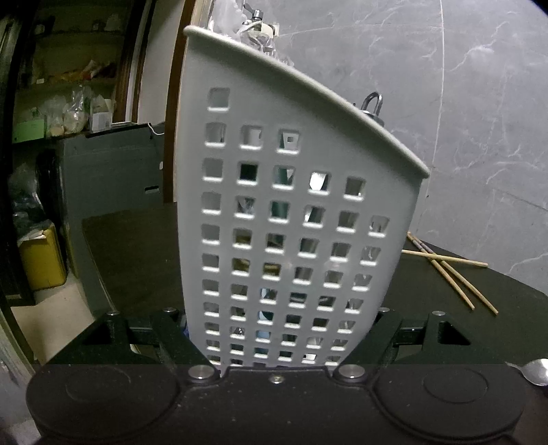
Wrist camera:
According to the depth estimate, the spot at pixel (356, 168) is 6.7 centimetres from the camera.
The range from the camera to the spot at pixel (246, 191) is 7.2 centimetres.
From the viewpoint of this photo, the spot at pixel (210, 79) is 6.1 centimetres away.
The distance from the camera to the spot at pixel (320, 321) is 9.1 centimetres.
